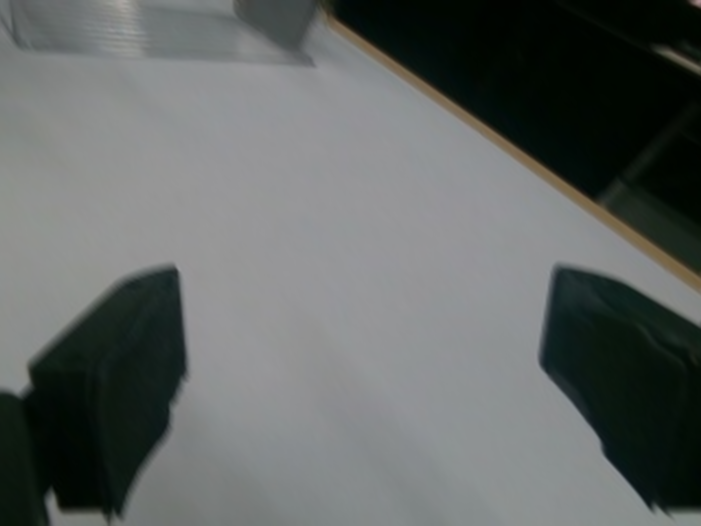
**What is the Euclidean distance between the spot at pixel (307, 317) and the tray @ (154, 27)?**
About 296mm apart.

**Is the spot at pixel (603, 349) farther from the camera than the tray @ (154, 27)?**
no

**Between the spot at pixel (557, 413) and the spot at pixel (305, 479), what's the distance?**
roughly 134mm

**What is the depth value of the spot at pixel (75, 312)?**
About 168mm.

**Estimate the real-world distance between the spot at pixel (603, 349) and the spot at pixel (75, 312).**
Estimated: 167mm.

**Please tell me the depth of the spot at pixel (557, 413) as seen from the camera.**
The depth is 231mm.

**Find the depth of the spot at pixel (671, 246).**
The camera is 1568mm from the spot at pixel (671, 246).

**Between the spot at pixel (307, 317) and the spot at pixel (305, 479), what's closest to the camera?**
The spot at pixel (305, 479) sits closer.

